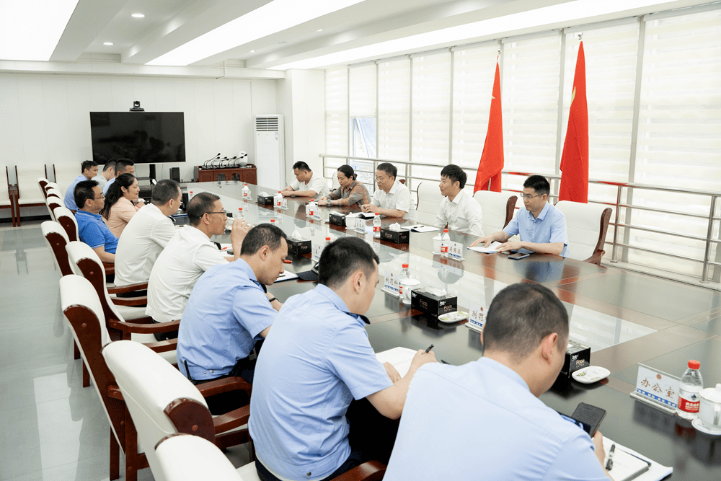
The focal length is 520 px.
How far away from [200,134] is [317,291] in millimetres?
10031

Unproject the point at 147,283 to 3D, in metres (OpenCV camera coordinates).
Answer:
(-1.46, 0.30, 3.57)

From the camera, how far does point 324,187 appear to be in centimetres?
686

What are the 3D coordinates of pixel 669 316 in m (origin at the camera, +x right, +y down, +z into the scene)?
(1.48, 0.37, 2.49)

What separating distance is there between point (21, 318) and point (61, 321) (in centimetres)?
41

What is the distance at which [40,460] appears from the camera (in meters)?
2.57

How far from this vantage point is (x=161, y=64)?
978 cm

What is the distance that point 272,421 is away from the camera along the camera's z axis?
5.00ft

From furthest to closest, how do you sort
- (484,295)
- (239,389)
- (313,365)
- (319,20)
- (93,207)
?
(319,20) > (93,207) > (484,295) > (239,389) > (313,365)

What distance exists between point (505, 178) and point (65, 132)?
312 inches

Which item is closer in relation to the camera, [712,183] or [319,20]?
[712,183]

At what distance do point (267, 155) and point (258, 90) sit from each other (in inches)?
59.0

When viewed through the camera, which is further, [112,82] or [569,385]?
[112,82]

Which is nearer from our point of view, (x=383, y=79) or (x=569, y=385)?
(x=569, y=385)

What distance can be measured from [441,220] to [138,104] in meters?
7.43

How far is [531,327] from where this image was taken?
3.81 feet

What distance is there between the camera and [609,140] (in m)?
6.05

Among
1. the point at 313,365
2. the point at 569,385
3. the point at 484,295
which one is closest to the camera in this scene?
the point at 313,365

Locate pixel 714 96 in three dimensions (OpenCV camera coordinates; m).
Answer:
(3.46, -1.41, 5.08)

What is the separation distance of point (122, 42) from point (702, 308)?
28.1 feet

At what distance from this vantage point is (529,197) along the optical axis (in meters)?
3.92

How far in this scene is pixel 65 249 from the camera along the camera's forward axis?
10.3 feet

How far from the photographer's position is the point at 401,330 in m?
2.31
